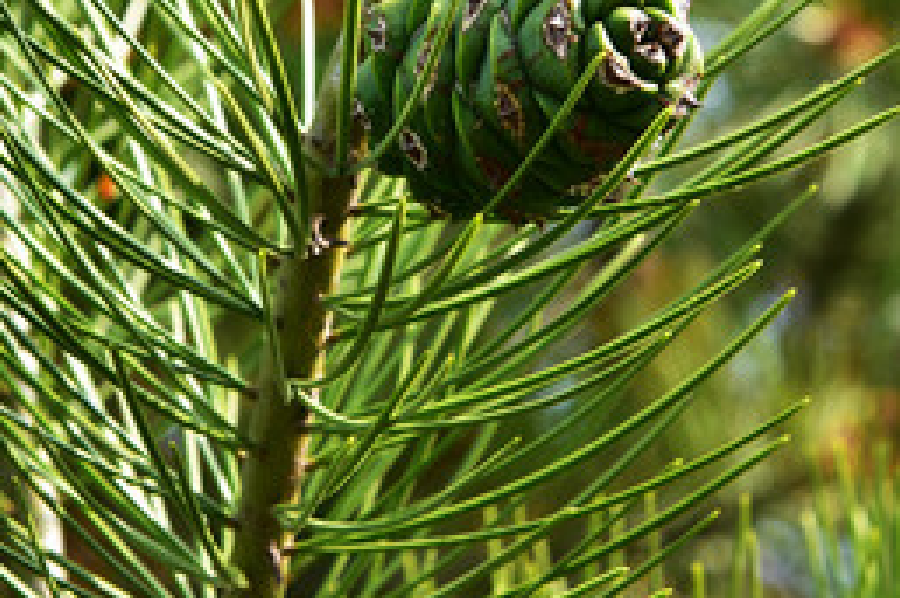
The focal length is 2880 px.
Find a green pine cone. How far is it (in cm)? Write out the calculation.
Position in the image: (520, 75)
Opposite edges: (362, 124), (684, 22)
Size in the image = sqrt((684 - 362)^2 + (124 - 22)^2) = 338 px
Actual size: about 6.0 cm
Distance from the camera = focal length * actual size / size in the image = 2880 * 6.0 / 338 = 51.1 cm
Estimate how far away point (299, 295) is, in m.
0.544
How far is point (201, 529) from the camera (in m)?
0.547
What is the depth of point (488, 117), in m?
0.507
